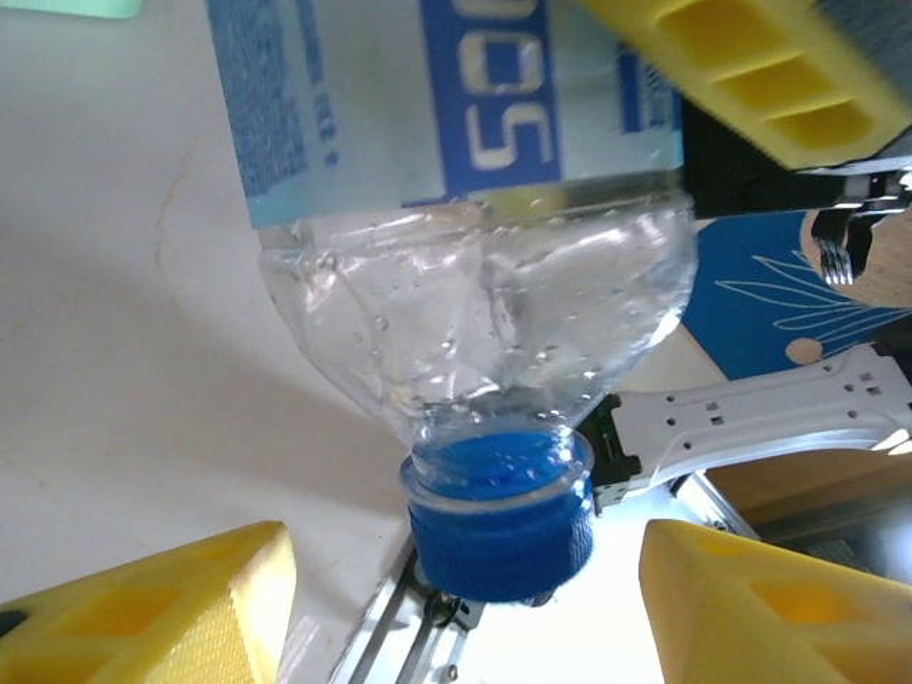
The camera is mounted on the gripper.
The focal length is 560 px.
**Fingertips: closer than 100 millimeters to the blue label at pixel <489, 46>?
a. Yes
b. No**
a

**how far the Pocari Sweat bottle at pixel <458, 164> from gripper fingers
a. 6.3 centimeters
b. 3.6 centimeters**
a

